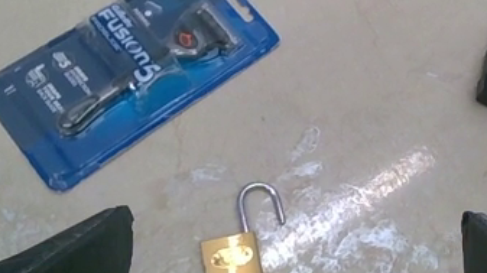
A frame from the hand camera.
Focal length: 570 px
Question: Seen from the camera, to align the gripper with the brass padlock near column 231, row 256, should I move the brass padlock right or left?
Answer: Right

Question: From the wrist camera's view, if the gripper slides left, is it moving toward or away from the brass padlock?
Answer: Toward

